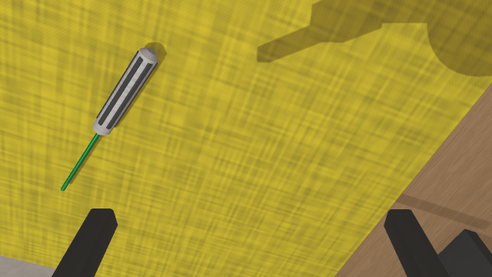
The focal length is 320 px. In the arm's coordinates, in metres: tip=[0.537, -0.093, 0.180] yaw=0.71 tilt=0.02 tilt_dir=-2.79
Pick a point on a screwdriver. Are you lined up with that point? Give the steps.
Screwdriver: pixel (120, 99)
Going straight down, the gripper lands at: (253, 94)
Error right in the picture ≈ -0.083 m
Error up in the picture ≈ 0.002 m
Picture right, in the arm's axes = (cos(yaw), sin(yaw)) = (cos(0.71), sin(0.71)) = (0.758, 0.652)
Picture up, in the arm's axes = (-sin(yaw), cos(yaw)) = (-0.652, 0.758)
Move = error right * picture right + error up * picture up = -0.083 * (0.758, 0.652) + 0.002 * (-0.652, 0.758) = (-0.064, -0.053) m
Goal = tip + move = (0.537, -0.093) + (-0.064, -0.053) = (0.473, -0.146) m
Length of the move = sqrt((-0.064)^2 + (-0.053)^2) = 0.083 m
Lined up (within 0.02 m)? 0.083 >= 0.02, so no
